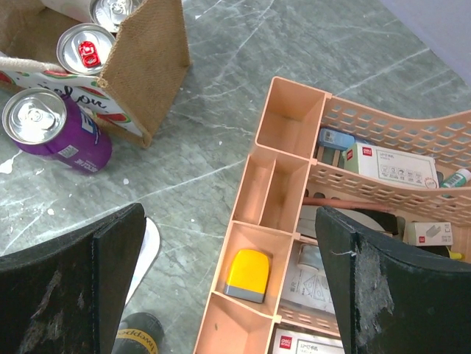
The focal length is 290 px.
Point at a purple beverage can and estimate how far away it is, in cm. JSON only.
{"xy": [48, 125], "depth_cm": 25.5}
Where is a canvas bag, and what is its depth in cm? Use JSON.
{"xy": [148, 63], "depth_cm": 29.9}
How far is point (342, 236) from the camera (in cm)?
11.4
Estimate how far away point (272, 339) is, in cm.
31.5
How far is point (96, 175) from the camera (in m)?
0.363
